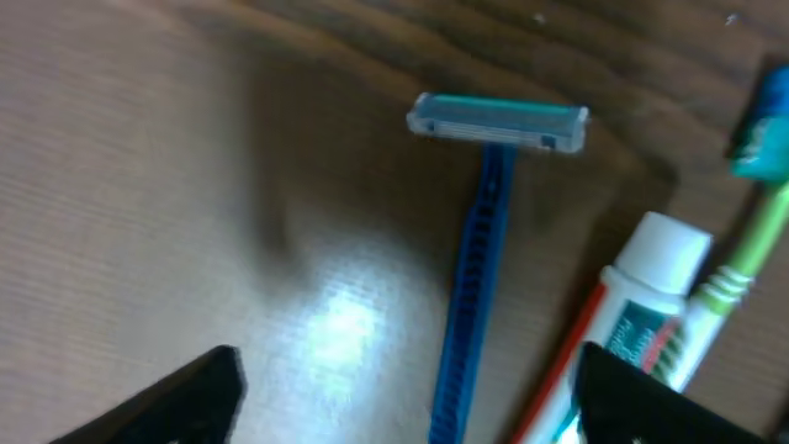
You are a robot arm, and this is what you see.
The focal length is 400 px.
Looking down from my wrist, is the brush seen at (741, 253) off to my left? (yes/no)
No.
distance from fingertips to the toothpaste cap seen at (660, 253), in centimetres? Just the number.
8
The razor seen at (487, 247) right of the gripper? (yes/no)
Yes.
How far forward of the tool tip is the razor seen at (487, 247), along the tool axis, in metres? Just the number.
0.04
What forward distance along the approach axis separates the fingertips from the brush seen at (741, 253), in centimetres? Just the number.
3
